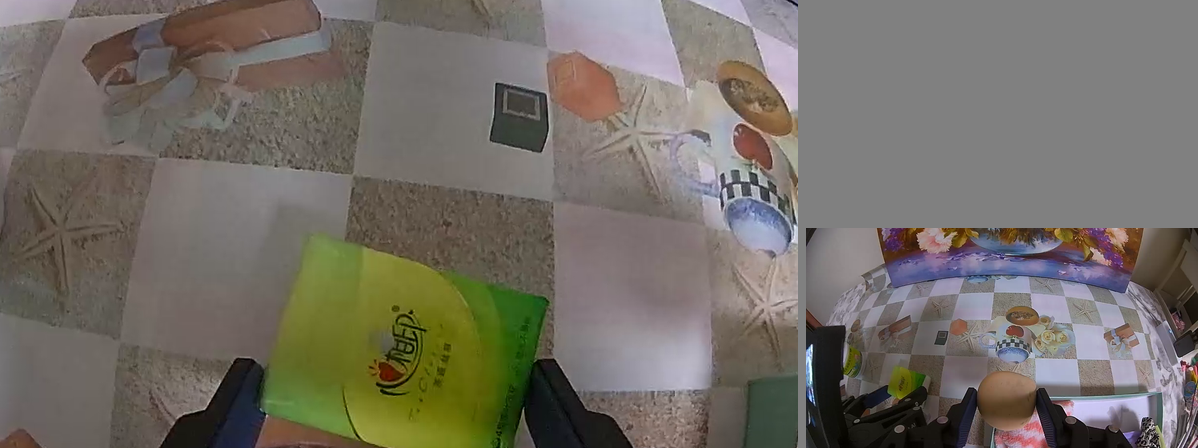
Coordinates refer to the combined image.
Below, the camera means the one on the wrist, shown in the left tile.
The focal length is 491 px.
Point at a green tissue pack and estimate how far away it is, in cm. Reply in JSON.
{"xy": [406, 351], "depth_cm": 11.2}
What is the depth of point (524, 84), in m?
0.17
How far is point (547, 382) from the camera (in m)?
0.10
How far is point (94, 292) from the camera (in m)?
0.14
